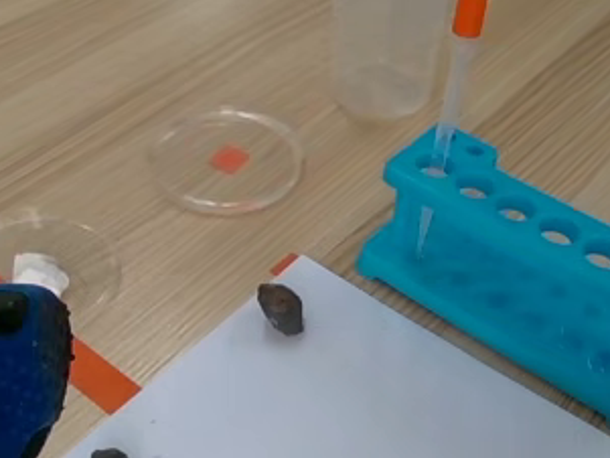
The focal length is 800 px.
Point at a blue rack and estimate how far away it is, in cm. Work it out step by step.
Position in the image: (582, 302)
Edges: (487, 342), (569, 207)
Span in the image = √((569 - 487)² + (342 - 207)²) = 158 px
Actual span ≈ 7.6 cm
Depth = focal length × actual span / span in the image = 800 × 7.6 / 158 = 38.5 cm
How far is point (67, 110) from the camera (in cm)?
50.8
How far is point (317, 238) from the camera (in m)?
0.443
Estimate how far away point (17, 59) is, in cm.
54.1
